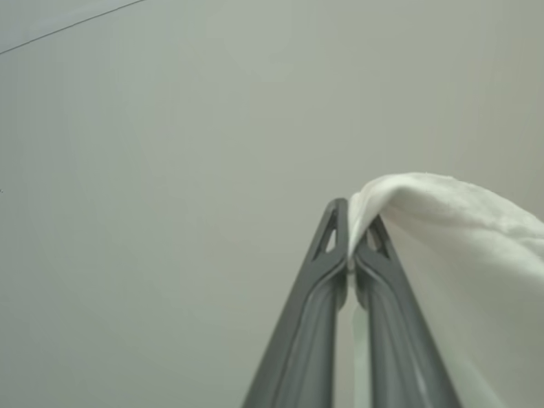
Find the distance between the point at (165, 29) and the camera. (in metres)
0.48 metres
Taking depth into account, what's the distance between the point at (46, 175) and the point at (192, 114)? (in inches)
10 inches
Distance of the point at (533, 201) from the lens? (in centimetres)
40 centimetres
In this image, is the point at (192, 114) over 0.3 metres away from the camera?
yes
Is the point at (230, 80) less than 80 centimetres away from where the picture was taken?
yes
